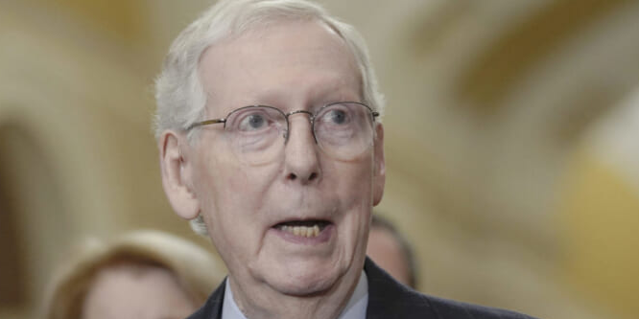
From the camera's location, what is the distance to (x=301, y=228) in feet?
6.84

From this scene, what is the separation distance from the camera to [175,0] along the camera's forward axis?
305 inches

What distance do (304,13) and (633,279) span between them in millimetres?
11406

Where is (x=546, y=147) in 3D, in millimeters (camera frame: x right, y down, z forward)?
(2001, -110, 9900)

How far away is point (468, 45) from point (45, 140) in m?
3.17

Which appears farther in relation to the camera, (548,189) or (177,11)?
(548,189)

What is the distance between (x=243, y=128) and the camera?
2.13 m

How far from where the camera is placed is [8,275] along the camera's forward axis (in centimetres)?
748

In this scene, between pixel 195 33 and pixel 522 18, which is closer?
pixel 195 33

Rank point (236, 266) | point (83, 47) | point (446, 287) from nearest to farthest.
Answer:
point (236, 266), point (83, 47), point (446, 287)

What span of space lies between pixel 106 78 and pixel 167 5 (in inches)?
27.7

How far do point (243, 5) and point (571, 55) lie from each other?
7.15 m

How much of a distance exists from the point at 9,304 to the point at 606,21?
4848 mm

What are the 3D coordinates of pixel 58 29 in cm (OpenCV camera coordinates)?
(-169, -84, 724)

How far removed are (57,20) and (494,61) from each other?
3.38m

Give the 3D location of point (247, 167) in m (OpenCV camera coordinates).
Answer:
(-0.14, 0.01, 2.10)

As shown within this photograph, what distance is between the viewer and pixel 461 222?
29.5 feet

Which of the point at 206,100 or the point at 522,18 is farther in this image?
the point at 522,18

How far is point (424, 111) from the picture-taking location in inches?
333

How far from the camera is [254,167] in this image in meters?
2.09

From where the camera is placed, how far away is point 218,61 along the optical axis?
219 centimetres

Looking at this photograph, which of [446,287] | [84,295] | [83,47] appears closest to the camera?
[84,295]

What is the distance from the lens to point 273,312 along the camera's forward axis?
213 cm
